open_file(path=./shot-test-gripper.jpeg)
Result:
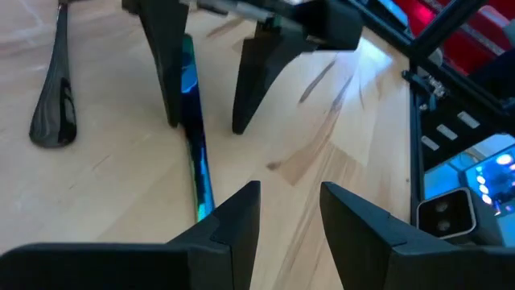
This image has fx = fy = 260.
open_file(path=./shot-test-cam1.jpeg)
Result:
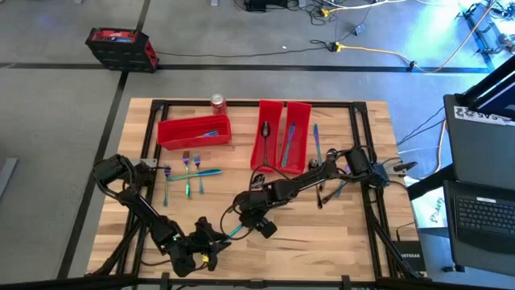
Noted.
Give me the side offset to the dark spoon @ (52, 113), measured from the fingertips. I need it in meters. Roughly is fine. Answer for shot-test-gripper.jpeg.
0.13m to the left.
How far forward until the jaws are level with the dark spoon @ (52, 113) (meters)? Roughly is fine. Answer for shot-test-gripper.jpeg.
Roughly 0.04m.
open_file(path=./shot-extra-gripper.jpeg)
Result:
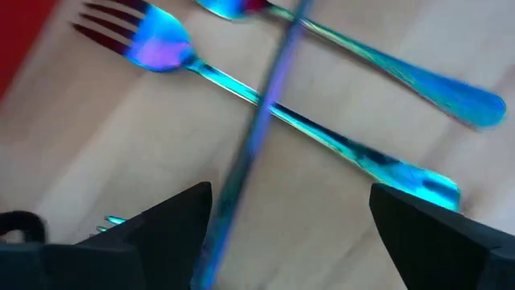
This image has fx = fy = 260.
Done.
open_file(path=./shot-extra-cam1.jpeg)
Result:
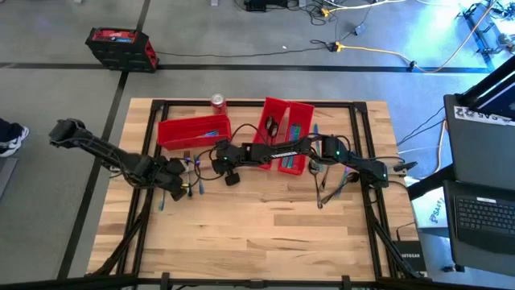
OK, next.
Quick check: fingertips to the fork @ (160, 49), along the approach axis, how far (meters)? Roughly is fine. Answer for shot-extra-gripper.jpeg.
Roughly 0.03m.
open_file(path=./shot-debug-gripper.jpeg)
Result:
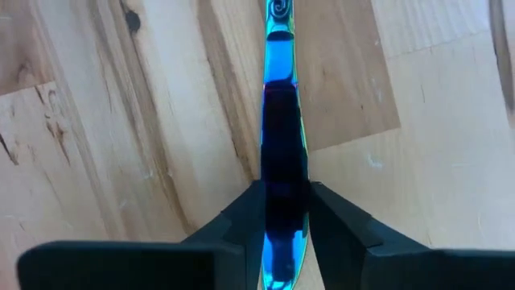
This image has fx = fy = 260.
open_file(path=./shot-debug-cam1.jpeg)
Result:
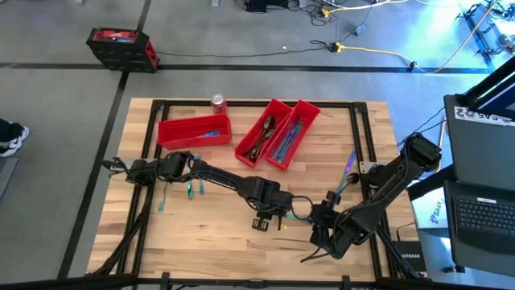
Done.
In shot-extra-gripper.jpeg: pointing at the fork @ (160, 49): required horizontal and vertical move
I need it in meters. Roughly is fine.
0.06m to the left / 0.06m up.
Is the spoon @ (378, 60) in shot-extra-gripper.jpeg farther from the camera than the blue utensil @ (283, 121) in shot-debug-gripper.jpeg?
Yes.
